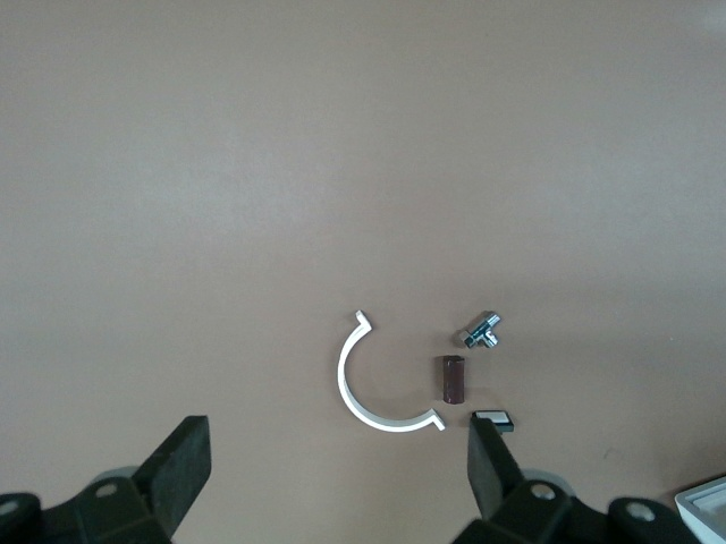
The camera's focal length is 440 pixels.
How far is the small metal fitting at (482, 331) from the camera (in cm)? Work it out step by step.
Real size ≈ 4.3 cm
Edges: (475, 322), (494, 346)
Size in the image = sqrt((494 - 475)^2 + (346 - 322)^2) = 31 px
Depth = focal length * real size / size in the image = 440 * 4.3 / 31 = 61.0 cm
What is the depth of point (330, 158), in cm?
59.2
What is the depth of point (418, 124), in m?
0.59
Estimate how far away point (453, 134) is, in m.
0.59
